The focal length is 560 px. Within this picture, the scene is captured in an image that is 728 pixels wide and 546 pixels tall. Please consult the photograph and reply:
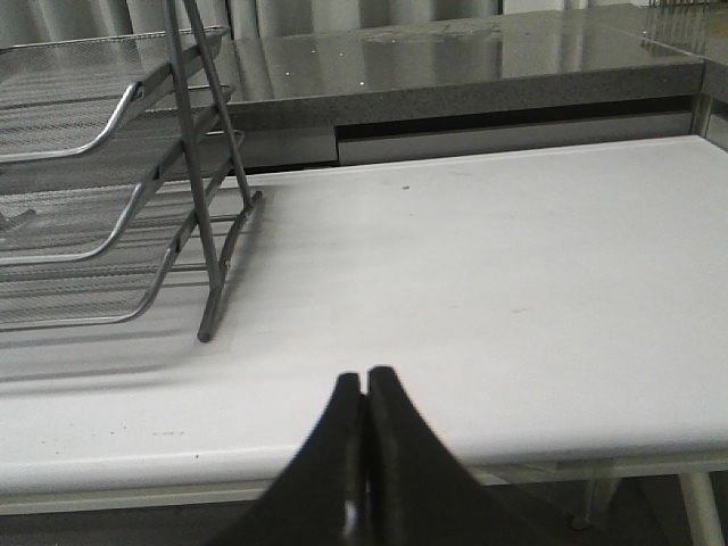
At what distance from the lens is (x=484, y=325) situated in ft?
1.397

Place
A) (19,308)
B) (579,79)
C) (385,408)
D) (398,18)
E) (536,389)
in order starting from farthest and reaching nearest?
(398,18)
(579,79)
(19,308)
(536,389)
(385,408)

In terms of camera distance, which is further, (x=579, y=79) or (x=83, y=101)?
(x=579, y=79)

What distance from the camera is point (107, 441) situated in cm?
35.6

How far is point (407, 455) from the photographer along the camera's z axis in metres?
0.079

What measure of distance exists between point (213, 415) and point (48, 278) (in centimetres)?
26.5

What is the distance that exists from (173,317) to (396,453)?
42.1 centimetres

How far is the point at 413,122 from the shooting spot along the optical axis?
732 millimetres

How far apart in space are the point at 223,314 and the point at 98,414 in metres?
0.123

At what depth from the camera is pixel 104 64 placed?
0.639 m

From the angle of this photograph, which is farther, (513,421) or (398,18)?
(398,18)

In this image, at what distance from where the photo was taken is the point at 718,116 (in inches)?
27.10

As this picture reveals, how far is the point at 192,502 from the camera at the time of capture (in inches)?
13.55

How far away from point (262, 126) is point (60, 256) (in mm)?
404

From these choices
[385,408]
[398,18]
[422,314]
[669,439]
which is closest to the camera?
[385,408]

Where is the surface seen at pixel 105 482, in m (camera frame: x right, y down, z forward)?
(-0.153, 0.134, 0.340)

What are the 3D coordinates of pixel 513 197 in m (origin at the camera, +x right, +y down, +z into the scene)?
(0.168, -0.069, 0.616)

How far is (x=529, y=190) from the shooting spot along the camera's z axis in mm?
630

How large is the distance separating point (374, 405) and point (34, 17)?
4.752 feet

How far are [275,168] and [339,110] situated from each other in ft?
0.383

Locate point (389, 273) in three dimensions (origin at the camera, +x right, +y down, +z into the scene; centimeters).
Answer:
(2.6, 1.2, 50.3)

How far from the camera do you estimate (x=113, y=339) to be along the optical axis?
450 mm

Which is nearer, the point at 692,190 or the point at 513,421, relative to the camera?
the point at 513,421
